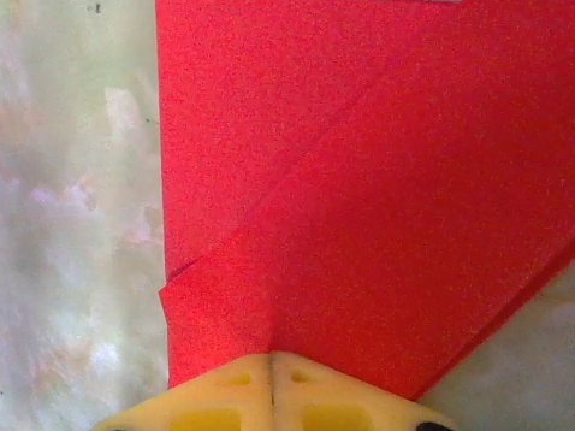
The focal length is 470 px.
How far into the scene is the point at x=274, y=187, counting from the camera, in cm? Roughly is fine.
~8 cm.
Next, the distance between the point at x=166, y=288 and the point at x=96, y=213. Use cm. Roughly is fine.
~4 cm.
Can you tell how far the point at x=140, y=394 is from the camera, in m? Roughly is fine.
~0.14 m.
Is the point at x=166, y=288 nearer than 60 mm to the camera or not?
No.
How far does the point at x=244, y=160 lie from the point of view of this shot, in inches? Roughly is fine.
~3 in.
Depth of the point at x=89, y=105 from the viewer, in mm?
~113 mm.
